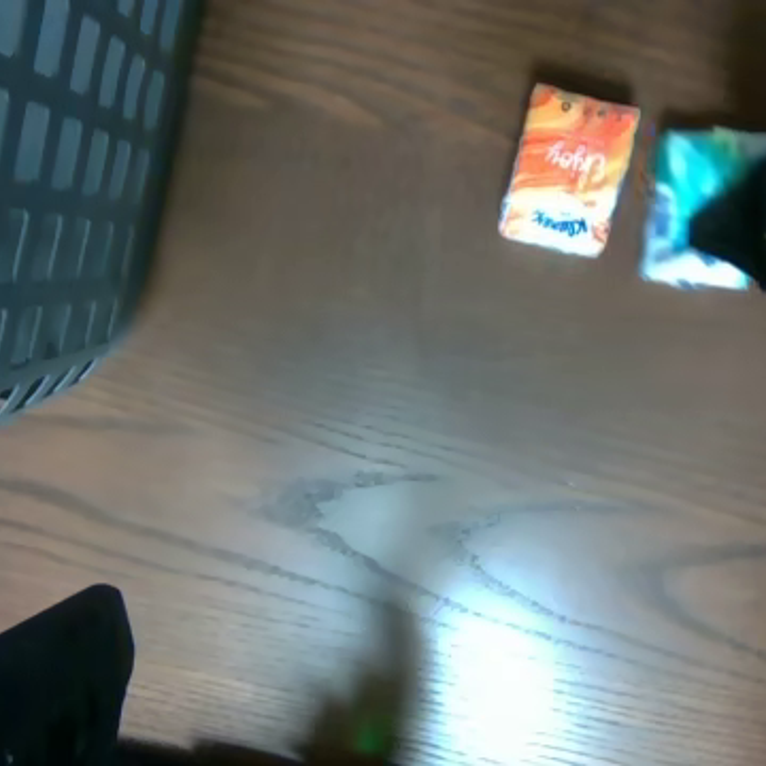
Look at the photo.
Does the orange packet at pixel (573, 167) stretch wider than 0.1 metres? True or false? false
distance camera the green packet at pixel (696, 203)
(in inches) 13.2 inches
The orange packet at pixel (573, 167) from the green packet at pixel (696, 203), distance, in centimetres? 6.2 centimetres
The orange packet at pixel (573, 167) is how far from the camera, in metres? 0.336 metres
